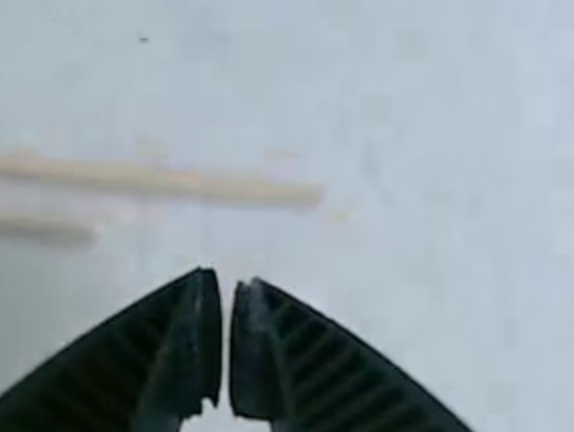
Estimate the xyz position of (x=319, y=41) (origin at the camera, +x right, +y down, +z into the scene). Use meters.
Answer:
(0.009, -0.048, 0.246)

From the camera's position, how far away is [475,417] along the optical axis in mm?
212

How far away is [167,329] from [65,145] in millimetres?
124

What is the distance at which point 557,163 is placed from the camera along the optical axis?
0.766ft

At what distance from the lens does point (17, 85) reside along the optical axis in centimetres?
24.1

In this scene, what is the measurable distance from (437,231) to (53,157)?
100 mm

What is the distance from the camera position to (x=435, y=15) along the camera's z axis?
0.249 metres

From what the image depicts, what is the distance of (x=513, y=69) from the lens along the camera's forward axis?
24.3 cm

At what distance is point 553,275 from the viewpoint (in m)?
0.223

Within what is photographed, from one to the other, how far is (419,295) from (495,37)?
0.253 ft

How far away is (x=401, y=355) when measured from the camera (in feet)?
0.711

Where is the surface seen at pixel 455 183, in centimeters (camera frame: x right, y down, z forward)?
(4.3, -0.9, 23.2)

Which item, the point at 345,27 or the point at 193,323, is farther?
the point at 345,27

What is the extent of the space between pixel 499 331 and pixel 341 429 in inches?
4.85

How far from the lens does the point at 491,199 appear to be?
230 mm

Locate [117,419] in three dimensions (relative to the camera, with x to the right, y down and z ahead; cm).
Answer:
(-1.9, 2.3, 10.4)

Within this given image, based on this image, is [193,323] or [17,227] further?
[17,227]

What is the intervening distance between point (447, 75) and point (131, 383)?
0.157 metres

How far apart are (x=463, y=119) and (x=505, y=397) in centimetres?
7.3

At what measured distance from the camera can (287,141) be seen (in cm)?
23.6
